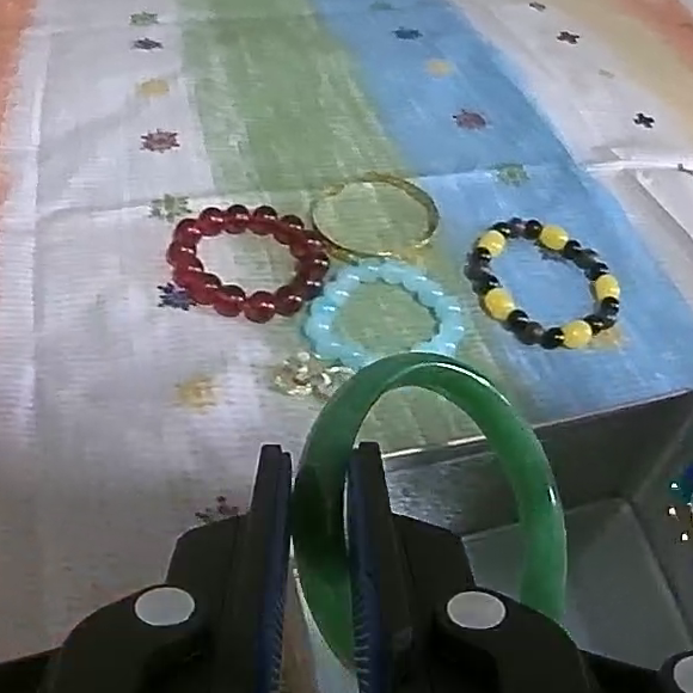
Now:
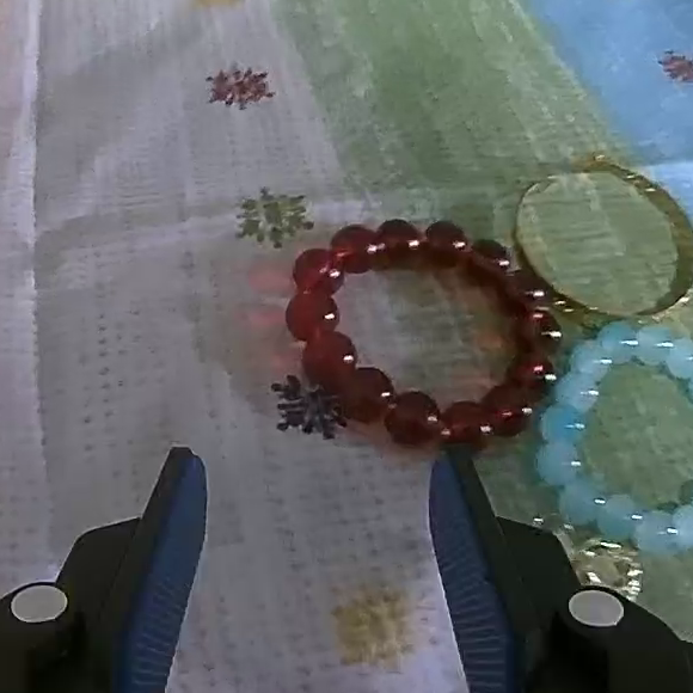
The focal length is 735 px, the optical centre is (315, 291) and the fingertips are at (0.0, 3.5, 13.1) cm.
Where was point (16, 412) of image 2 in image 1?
[19, 298]
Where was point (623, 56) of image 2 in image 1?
[425, 115]
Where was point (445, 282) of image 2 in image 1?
[265, 239]
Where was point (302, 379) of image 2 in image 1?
[174, 284]
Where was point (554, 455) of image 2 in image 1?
[315, 322]
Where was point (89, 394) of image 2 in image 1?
[59, 290]
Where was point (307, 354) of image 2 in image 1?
[177, 271]
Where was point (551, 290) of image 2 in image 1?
[328, 242]
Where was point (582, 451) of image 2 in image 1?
[335, 323]
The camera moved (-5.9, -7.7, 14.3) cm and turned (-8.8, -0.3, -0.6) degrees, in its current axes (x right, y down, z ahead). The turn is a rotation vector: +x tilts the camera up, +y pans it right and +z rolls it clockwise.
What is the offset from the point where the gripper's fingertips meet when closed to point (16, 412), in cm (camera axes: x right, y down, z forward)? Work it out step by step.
Match in image 1: (19, 298)
Lens distortion: noticeable, but triangulation still works here
Without the rotation = (19, 298) rotated by (8.8, 0.3, 0.6) degrees = (21, 181)
Parallax in y = 181 − 412 = -231 px
Pixels from centre = 181 − 291 = -110 px
Depth = (focal length × move down − pixels from centre × move ahead) / parallax = (735 × (-7.7) − (-110) × 14.3) / (-231) = (-5659.5 − (-1573)) / (-231) = -4086.5 / (-231) = 17.7 cm
Right of the camera ≈ -7.7 cm
Down from the camera ≈ 3.1 cm
From the fingertips = (right, down, depth) − fingertips = (-7.7, 3.1, 17.7) − (0.0, 3.5, 13.1) = (-7.7, -0.4, 4.6) cm
Would the fingertips close on that exact spot? no
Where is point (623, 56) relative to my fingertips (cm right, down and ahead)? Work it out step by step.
Match in image 1: (425, 115)
Lens distortion: too large to triangulate
Estimated depth ≈ 28.1 cm
Right of the camera ≈ 13.1 cm
Down from the camera ≈ -9.9 cm
From the fingertips = (right, down, depth) − fingertips = (13.1, -9.9, 28.1) − (0.0, 3.5, 13.1) = (13.1, -13.4, 15.0) cm
Would the fingertips close on that exact spot? no
